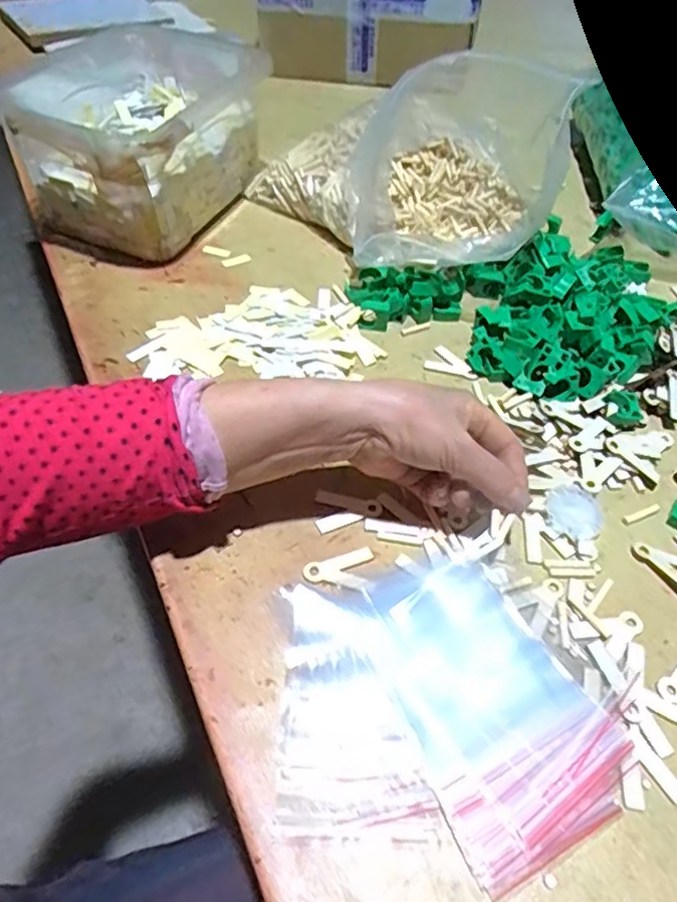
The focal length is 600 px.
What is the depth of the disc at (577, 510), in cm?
40.8
